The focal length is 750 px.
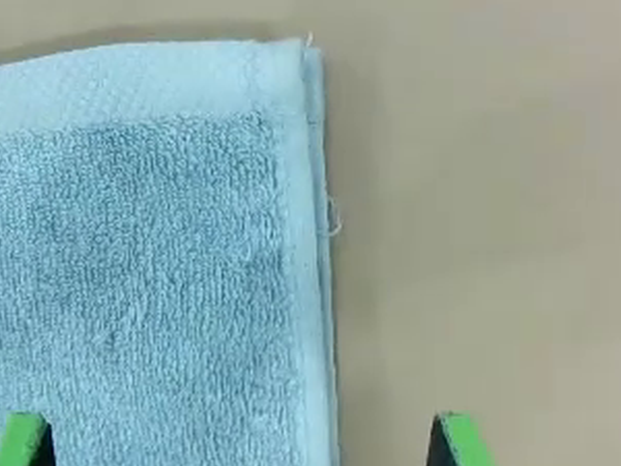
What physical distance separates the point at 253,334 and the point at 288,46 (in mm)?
69

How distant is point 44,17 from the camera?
171 millimetres

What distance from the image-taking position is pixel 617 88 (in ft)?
0.560

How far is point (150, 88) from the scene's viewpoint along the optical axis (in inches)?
6.72

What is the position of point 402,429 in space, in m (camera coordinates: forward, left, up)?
(0.186, -0.024, -0.050)

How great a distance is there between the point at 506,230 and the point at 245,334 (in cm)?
6.8

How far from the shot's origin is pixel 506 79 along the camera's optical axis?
17.1 cm

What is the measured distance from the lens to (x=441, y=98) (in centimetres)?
17.2

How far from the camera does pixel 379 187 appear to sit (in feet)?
0.577

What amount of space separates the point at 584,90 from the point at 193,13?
0.312 ft

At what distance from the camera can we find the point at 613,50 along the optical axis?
0.555ft

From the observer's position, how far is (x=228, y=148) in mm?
172

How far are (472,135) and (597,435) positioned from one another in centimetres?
8.6

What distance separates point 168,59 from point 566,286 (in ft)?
0.363

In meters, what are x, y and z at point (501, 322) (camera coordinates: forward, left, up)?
(0.181, -0.048, -0.022)

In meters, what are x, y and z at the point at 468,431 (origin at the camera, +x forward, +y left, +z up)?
(0.120, -0.027, -0.033)

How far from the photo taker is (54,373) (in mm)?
183

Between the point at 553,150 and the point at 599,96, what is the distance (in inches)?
0.70
